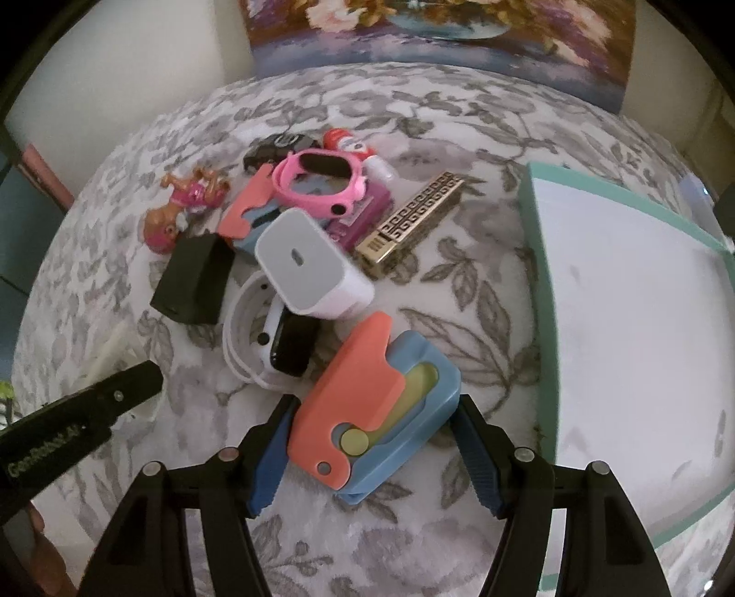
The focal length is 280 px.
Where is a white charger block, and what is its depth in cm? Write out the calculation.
Pixel: (308, 266)
Edges: (281, 298), (338, 246)
Size in pixels = sqrt((338 - 281)**2 + (298 - 246)**2) = 77 px
True size ~ 2.8 cm
Distance from the camera = focal length * true size / size in pixels = 280 * 2.8 / 77 = 10.2 cm
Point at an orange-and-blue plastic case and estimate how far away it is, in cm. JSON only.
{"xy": [377, 408], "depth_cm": 10.0}
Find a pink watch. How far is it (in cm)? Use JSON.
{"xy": [321, 179], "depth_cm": 16.3}
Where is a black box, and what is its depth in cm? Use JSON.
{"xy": [195, 283], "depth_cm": 13.3}
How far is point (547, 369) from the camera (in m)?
0.110
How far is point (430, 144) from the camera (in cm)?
18.5
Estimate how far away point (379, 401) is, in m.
0.100
